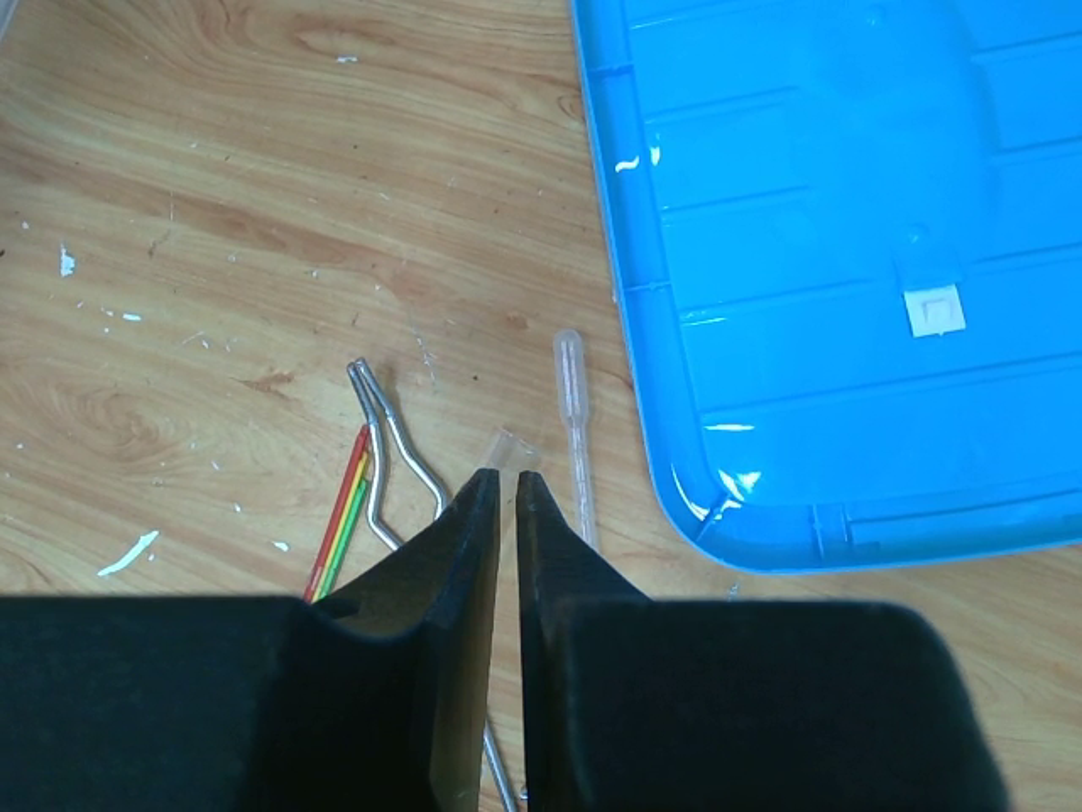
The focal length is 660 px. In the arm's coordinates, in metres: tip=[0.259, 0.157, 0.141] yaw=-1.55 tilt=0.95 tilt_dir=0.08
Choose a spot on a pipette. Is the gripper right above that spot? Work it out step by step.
Pipette: at (572, 393)
Where the gripper would land: (545, 475)
Offset right in the image ~ 0.012 m
Offset up in the image ~ 0.034 m
Image right, in the arm's axes = (cos(yaw), sin(yaw)) = (cos(-1.55), sin(-1.55)) = (0.021, -1.000)
Image up, in the arm's axes = (-sin(yaw), cos(yaw)) = (1.000, 0.021)
Move = offset right * image right + offset up * image up = 0.012 * (0.021, -1.000) + 0.034 * (1.000, 0.021) = (0.034, -0.011) m
Goal = tip + move = (0.259, 0.157) + (0.034, -0.011) = (0.293, 0.146) m
Distance to move = sqrt(0.034**2 + (-0.011)**2) = 0.036 m
Lined up (within 0.02 m)? 0.036 >= 0.02, so no
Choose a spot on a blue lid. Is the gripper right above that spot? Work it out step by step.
Blue lid: at (839, 181)
Where the gripper would land: (545, 475)
Offset right in the image ~ 0.119 m
Offset up in the image ~ 0.119 m
Image right, in the arm's axes = (cos(yaw), sin(yaw)) = (cos(-1.55), sin(-1.55)) = (0.021, -1.000)
Image up, in the arm's axes = (-sin(yaw), cos(yaw)) = (1.000, 0.021)
Move = offset right * image right + offset up * image up = 0.119 * (0.021, -1.000) + 0.119 * (1.000, 0.021) = (0.121, -0.117) m
Goal = tip + move = (0.259, 0.157) + (0.121, -0.117) = (0.380, 0.040) m
Distance to move = sqrt(0.121**2 + (-0.117)**2) = 0.168 m
Lined up (within 0.02 m)? 0.168 >= 0.02, so no
